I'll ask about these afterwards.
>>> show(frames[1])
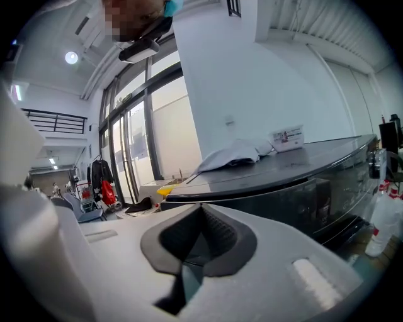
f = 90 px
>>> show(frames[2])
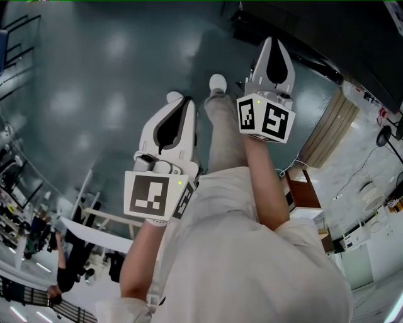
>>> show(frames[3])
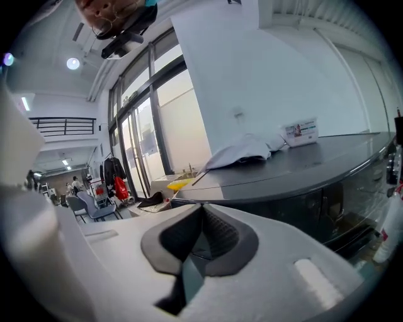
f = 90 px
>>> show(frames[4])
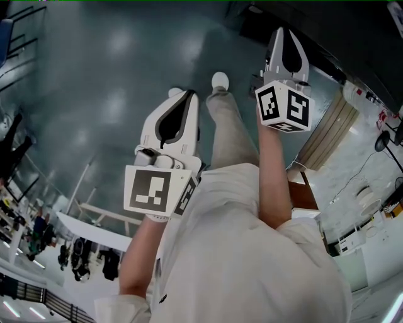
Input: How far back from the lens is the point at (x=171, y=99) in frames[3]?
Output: About 1.47m from the camera.
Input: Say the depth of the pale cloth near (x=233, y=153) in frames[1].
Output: Depth: 0.28m.
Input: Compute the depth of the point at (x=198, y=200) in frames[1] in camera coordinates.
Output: Maybe 0.13m.
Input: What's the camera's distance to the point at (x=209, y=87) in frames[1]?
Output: Somewhere near 0.95m.
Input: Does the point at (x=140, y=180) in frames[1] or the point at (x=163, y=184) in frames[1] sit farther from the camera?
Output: The more distant is the point at (x=140, y=180) in frames[1].
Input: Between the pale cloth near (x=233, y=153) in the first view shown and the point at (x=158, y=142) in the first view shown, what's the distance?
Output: Roughly 1.55m in a straight line.
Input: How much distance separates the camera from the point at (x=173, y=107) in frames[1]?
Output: The point at (x=173, y=107) in frames[1] sits about 1.45m away.
